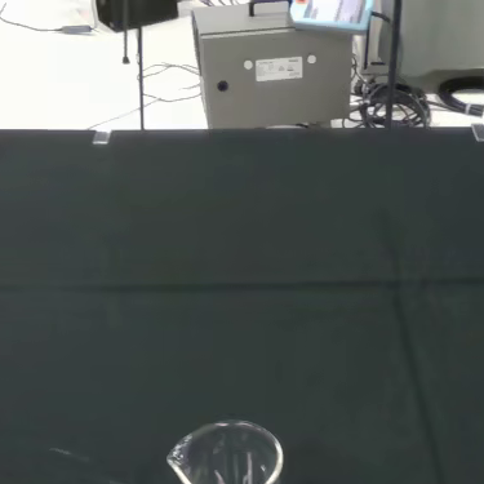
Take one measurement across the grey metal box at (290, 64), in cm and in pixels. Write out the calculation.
Actual span ≈ 38.4 cm
Edge pixels: (200, 67), (350, 63)
Span in the image = sqrt((350 - 200)^2 + (67 - 63)^2) = 150 px
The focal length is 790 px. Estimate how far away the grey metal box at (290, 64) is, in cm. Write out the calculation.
Distance from the camera = focal length * actual span / span in the image = 790 * 38.4 / 150 = 202.2 cm
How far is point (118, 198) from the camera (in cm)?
91.9
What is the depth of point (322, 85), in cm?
205.5
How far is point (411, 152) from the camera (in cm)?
100.6
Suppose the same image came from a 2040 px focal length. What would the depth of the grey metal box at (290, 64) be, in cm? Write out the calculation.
Distance from the camera = focal length * actual span / span in the image = 2040 * 38.4 / 150 = 522.2 cm
